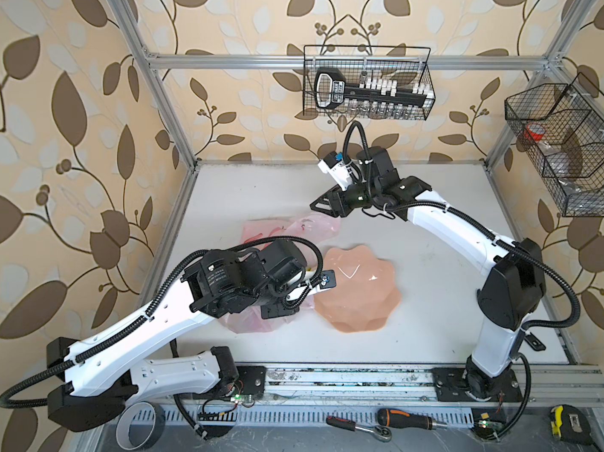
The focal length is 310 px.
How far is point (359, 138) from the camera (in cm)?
62.3
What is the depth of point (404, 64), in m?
0.917
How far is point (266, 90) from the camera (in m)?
1.023
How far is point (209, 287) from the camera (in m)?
0.416
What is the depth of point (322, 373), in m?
0.777
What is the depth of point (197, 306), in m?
0.405
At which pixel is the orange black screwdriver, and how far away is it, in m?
(386, 416), 0.686 m
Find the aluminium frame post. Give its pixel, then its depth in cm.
(161, 88), 100.6 cm
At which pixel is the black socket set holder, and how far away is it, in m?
(332, 90), 0.857 m
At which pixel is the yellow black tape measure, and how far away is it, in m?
(567, 422), 0.682 m
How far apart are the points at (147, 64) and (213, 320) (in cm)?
83.6
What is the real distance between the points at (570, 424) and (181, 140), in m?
1.358
